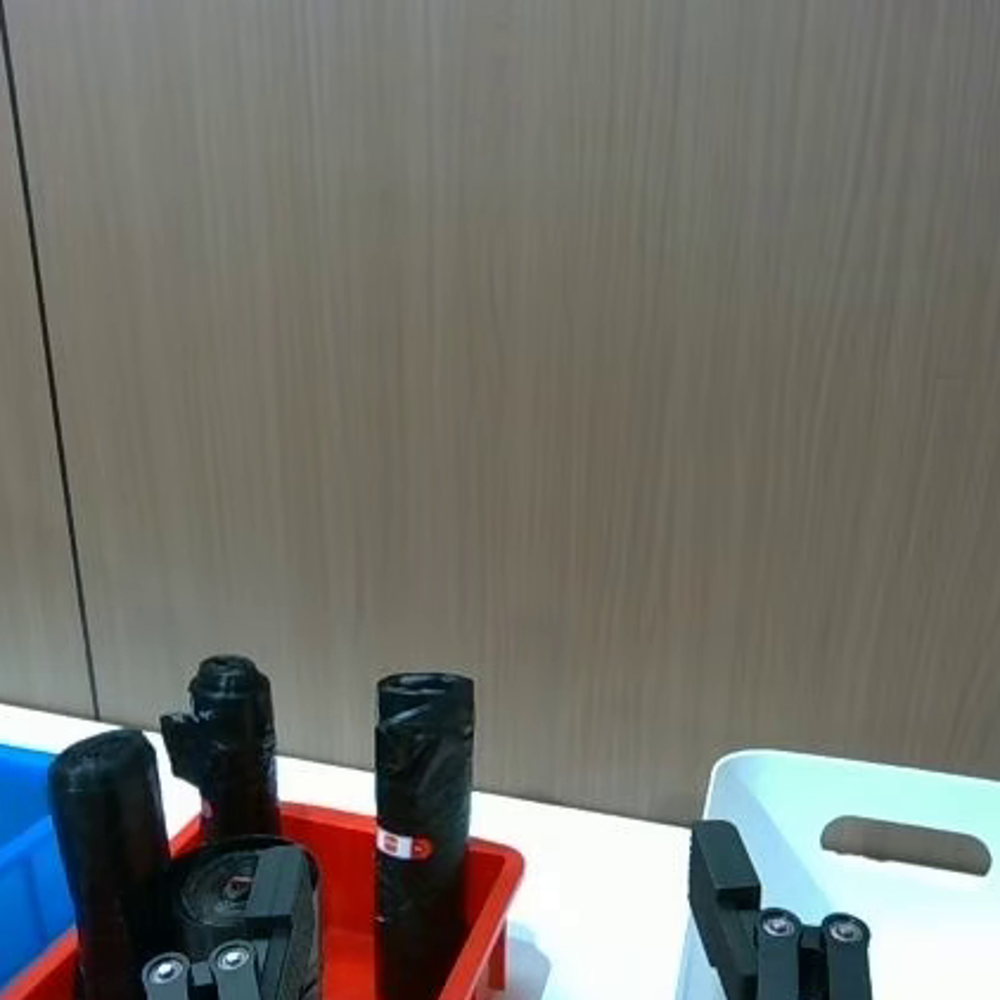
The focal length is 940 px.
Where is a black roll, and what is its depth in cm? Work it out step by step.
Pixel: (422, 735)
Edge pixels: (377, 843), (465, 843)
Size in pixels = 465 - 377 = 88 px
True size ≈ 4.1 cm
Distance = focal length × true size / size in pixels = 940 × 4.1 / 88 = 43.8 cm
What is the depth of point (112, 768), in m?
0.36
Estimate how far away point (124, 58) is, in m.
0.58
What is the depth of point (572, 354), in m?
0.55
